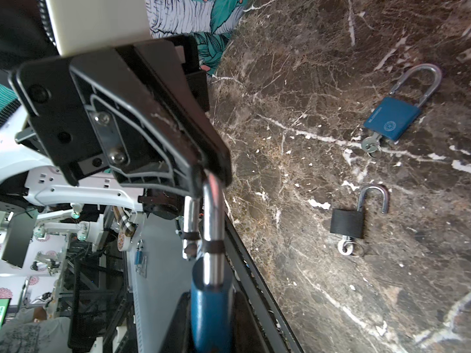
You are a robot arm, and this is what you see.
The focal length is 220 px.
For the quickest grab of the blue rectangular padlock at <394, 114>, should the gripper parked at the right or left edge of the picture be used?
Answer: right
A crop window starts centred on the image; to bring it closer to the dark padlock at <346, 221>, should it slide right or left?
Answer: right
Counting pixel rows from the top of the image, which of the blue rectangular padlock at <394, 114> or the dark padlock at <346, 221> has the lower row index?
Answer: the blue rectangular padlock
